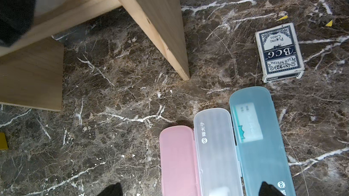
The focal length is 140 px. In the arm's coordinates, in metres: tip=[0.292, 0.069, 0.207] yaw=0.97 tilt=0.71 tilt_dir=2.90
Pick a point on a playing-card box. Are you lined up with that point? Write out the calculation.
Playing-card box: at (277, 51)
Going straight down, the gripper lands at: (218, 156)
Offset right in the picture ≈ 0.116 m
Offset up in the picture ≈ 0.180 m
Picture right, in the arm's axes = (cos(yaw), sin(yaw)) = (cos(0.97), sin(0.97)) = (0.565, 0.825)
Picture up, in the arm's axes = (-sin(yaw), cos(yaw)) = (-0.825, 0.565)
Move = offset right × picture right + offset up × picture up = 0.116 × (0.565, 0.825) + 0.180 × (-0.825, 0.565) = (-0.083, 0.197) m
Goal = tip + move = (0.292, 0.069) + (-0.083, 0.197) = (0.209, 0.266) m
Length of the move = √((-0.083)² + 0.197²) = 0.214 m
Lined up (within 0.02 m)? 0.214 ≥ 0.02, so no
